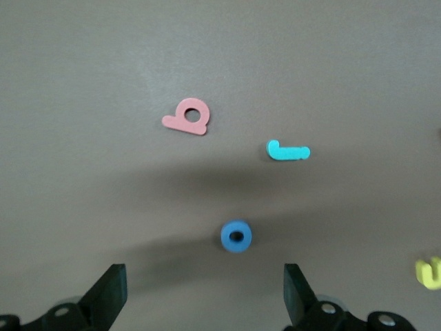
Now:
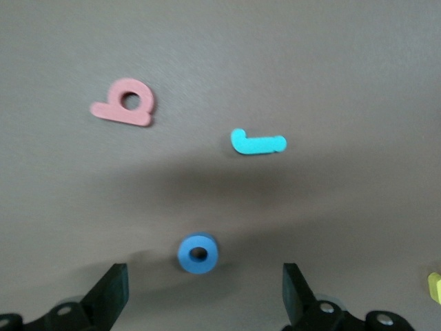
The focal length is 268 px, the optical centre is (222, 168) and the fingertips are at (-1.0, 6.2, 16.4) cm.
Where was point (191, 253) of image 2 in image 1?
[230, 235]
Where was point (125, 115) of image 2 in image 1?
[186, 126]
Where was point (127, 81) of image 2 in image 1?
[190, 100]
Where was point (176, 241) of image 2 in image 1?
[220, 226]
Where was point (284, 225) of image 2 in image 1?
[304, 216]
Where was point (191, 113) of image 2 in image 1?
[237, 125]
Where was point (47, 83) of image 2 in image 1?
[129, 99]
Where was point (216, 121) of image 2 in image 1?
[255, 132]
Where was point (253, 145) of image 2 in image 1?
[284, 153]
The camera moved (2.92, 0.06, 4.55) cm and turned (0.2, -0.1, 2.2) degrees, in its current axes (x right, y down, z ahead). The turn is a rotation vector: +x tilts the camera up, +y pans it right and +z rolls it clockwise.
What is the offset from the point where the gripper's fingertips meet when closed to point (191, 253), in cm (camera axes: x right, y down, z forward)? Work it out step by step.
In image 1: (230, 235)
Lens distortion: small
With the camera's turn undone = (230, 235) rotated by (-0.2, 0.1, -2.2) degrees = (233, 236)
Parallax in x = 233 - 191 = 42 px
Pixels from centre = 233 - 222 = 11 px
Depth = (focal length * move right - pixels from centre * move ahead) / parallax = (268 * 2.92 - 11 * 4.55) / 42 = (782.56 - 50.05) / 42 = 732.51 / 42 = 17.4 cm
Right of the camera = (x - centre x) * depth / focal length = (191 - 222) * 17.4 / 268 = -2.0 cm
Down from the camera = (y - centre y) * depth / focal length = (253 - 168) * 17.4 / 268 = 5.5 cm
Offset = (right, down, depth) - fingertips = (-2.0, 5.5, 17.4) - (-1.0, 6.2, 16.4) = (-1.0, -0.7, 1.0) cm
If I closed now, would that point be between the fingertips? maybe
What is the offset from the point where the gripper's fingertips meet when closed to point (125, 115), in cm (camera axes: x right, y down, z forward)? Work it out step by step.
In image 1: (186, 126)
Lens distortion: small
With the camera's turn undone = (186, 126) rotated by (-0.2, 0.1, -2.2) degrees = (185, 128)
Parallax in x = 185 - 125 = 60 px
Pixels from centre = 185 - 222 = -37 px
Depth = (focal length * move right - pixels from centre * move ahead) / parallax = (268 * 2.92 - (-37) * 4.55) / 60 = (782.56 - (-168.35)) / 60 = 950.91 / 60 = 15.8 cm
Right of the camera = (x - centre x) * depth / focal length = (125 - 222) * 15.8 / 268 = -5.7 cm
Down from the camera = (y - centre y) * depth / focal length = (115 - 168) * 15.8 / 268 = -3.1 cm
Offset = (right, down, depth) - fingertips = (-5.7, -3.1, 15.8) - (-1.0, 6.2, 16.4) = (-4.7, -9.3, -0.6) cm
If I closed now, would that point be between the fingertips? no
